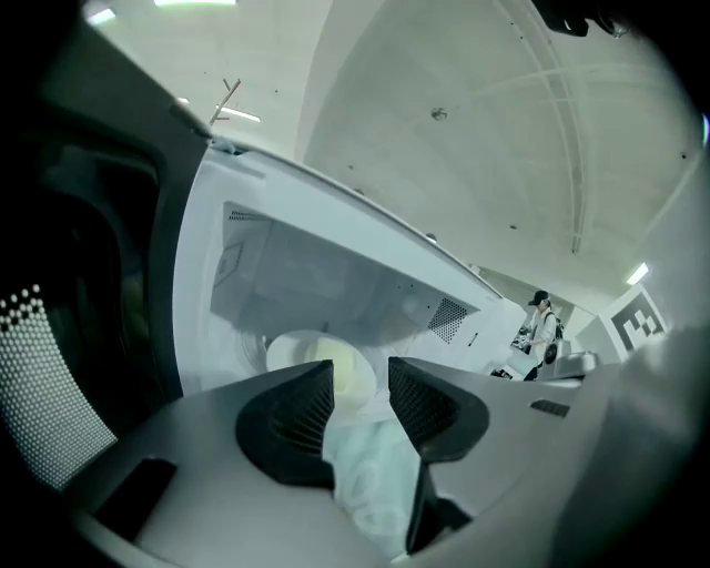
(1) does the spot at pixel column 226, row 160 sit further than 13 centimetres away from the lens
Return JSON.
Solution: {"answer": false}
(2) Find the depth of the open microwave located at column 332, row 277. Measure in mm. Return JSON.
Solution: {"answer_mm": 401}
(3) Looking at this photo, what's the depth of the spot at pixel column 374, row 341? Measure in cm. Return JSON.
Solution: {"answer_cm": 36.1}
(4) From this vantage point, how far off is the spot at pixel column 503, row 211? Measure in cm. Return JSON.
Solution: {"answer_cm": 268.7}
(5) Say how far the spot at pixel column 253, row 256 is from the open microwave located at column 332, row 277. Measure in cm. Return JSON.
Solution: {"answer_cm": 18.1}
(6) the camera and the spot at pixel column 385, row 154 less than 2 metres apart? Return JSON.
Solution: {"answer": false}
